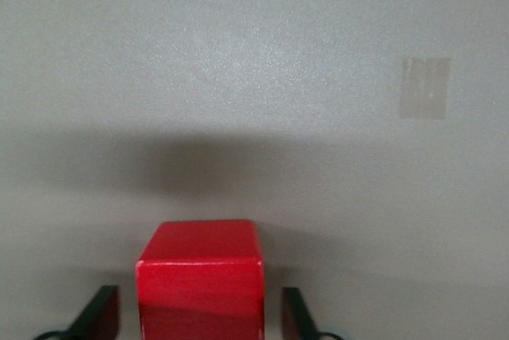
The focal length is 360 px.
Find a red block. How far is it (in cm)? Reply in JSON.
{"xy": [200, 275], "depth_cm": 14.0}
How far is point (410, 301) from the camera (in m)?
0.19
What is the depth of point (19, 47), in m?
0.17
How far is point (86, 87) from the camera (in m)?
0.17
